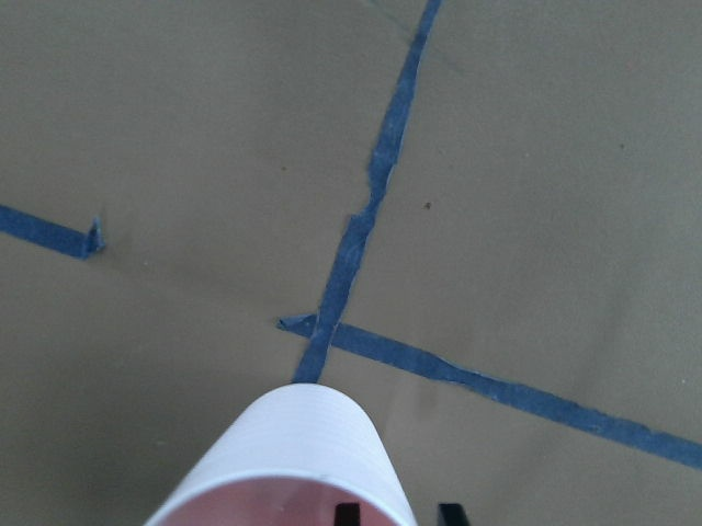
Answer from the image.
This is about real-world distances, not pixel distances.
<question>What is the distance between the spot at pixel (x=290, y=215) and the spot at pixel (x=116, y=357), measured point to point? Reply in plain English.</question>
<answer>They're about 8.8 cm apart.</answer>
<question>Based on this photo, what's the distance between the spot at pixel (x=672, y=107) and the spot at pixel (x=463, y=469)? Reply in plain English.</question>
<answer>About 16.0 cm apart.</answer>
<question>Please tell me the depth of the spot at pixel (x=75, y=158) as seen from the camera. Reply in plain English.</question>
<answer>I'd say 18.8 cm.</answer>
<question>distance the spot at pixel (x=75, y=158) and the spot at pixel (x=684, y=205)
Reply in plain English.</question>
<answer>It's about 22.9 cm.</answer>
